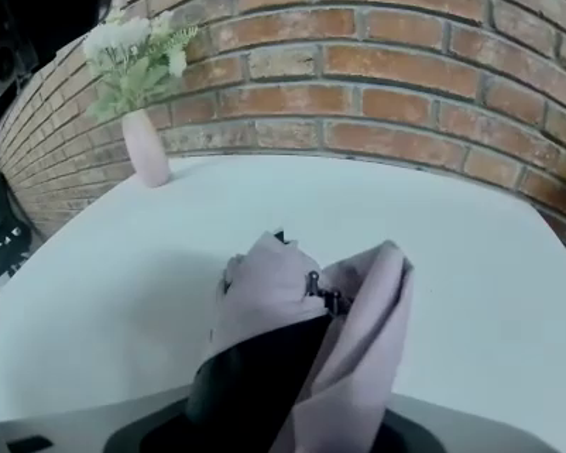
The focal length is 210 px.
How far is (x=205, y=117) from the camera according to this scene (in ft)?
1.299

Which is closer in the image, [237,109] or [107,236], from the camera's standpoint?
[107,236]

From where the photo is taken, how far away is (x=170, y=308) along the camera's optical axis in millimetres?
143

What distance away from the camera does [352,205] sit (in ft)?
0.813

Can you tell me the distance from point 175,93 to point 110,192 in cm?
23.1

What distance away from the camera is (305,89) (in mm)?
327

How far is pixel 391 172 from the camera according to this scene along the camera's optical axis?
0.325 metres

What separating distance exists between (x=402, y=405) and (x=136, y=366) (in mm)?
180

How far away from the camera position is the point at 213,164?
0.389m

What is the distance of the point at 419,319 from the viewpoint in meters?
0.126

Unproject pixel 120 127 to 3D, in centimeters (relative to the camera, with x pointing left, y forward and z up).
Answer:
(40.2, 45.8, 27.1)

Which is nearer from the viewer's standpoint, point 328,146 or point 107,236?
point 107,236

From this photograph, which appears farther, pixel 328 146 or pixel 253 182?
pixel 328 146

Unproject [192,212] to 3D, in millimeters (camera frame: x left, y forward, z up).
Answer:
(111, 256, 20)

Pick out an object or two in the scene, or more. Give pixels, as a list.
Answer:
- white tabletop (498, 295)
- folded umbrella (349, 325)

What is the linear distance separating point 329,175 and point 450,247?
0.187 m

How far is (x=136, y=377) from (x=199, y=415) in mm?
72

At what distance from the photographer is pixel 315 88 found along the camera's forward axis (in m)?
0.321
